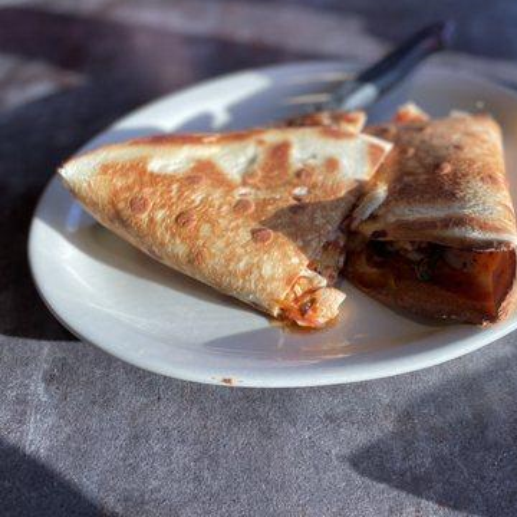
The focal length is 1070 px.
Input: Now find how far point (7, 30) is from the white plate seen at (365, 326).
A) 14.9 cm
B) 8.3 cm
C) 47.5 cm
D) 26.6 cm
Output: C
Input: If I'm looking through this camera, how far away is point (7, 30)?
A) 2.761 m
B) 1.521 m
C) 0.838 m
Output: C
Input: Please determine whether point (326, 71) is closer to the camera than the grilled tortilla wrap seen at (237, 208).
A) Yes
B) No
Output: B
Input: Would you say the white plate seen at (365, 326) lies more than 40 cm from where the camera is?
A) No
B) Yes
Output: B
